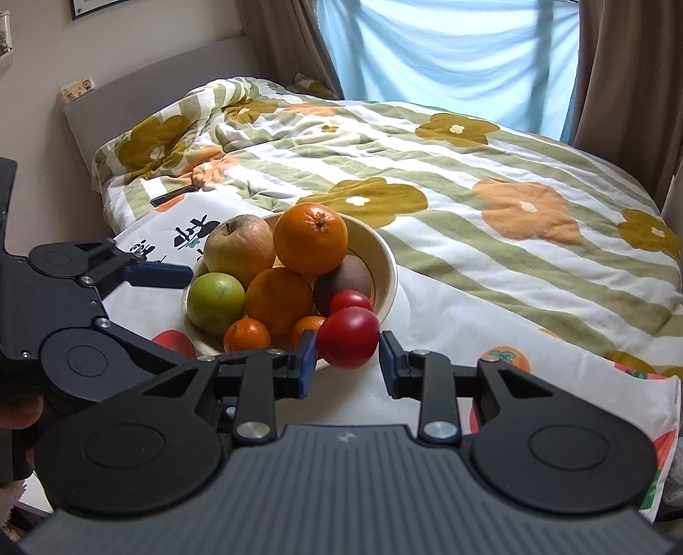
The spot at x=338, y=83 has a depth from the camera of 156.4 centimeters.
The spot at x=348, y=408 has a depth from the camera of 22.5 centimeters.
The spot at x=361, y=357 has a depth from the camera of 14.5 centimeters.
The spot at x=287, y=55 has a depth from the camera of 153.0 centimeters.
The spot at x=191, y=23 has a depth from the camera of 113.7 centimeters.
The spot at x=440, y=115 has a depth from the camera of 108.3 centimeters.
